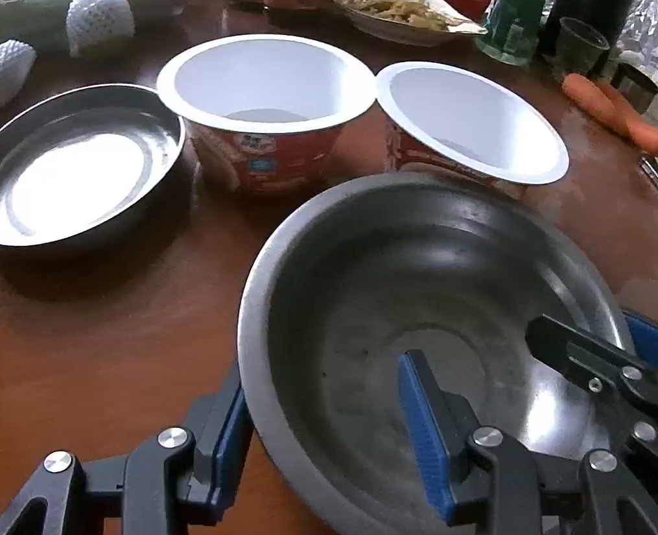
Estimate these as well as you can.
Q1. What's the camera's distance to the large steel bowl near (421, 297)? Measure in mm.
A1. 164 mm.

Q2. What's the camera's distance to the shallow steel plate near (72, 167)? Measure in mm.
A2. 194 mm.

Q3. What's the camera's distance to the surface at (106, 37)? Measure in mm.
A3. 248 mm.

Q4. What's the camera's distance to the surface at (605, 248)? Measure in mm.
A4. 219 mm.

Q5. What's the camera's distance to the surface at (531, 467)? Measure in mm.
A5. 66 mm.

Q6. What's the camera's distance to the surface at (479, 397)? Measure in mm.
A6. 145 mm.

